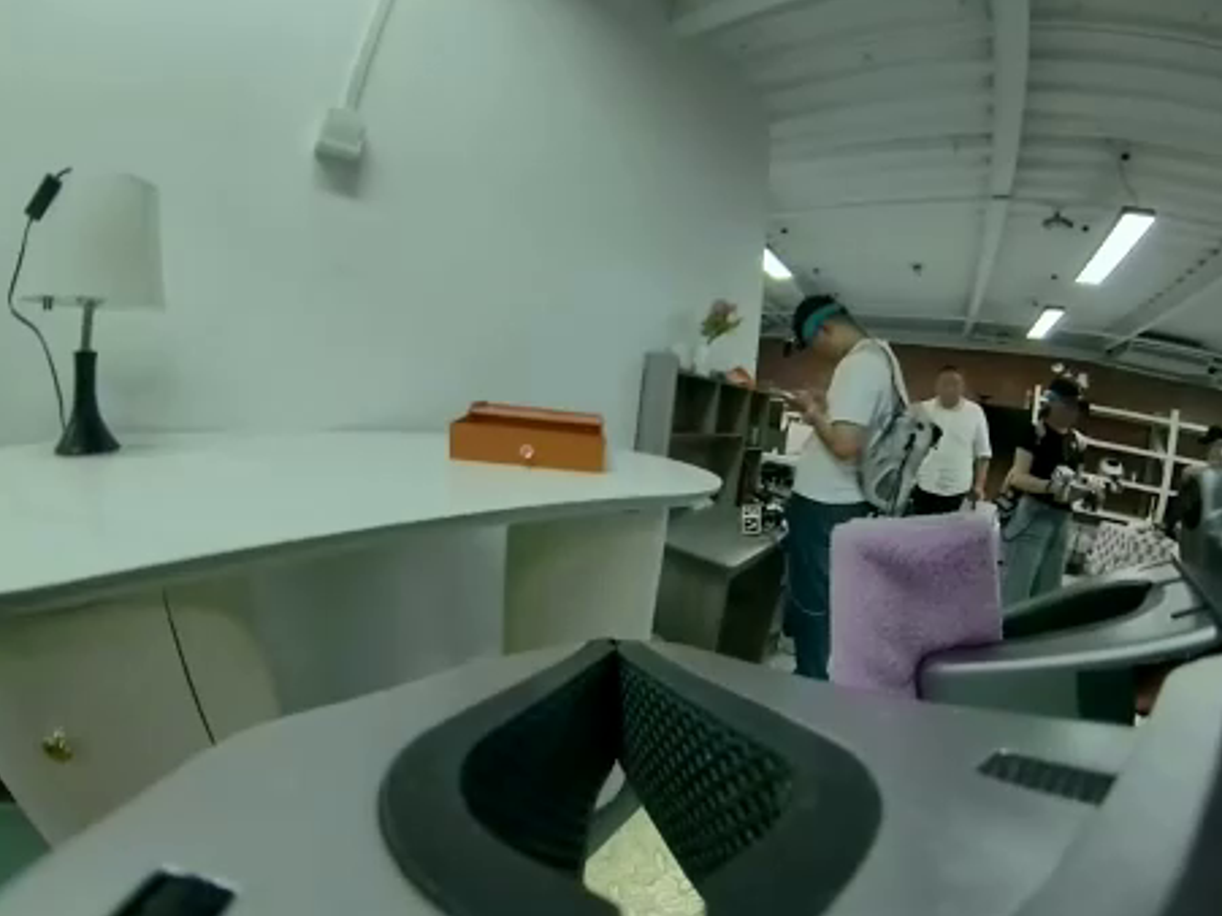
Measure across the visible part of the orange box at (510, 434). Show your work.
Real size ≈ 23.7 cm
Edge pixels: (448, 428), (604, 444)
Size in the image = √((604 - 448)² + (444 - 428)²) = 157 px
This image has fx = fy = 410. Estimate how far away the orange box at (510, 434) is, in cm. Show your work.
Depth = focal length · real size / size in the image = 410 · 23.7 / 157 = 61.9 cm
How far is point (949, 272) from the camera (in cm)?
320.8
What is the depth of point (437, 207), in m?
0.791
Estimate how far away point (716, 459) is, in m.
1.868
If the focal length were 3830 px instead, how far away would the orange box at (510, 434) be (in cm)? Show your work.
Depth = focal length · real size / size in the image = 3830 · 23.7 / 157 = 578.2 cm
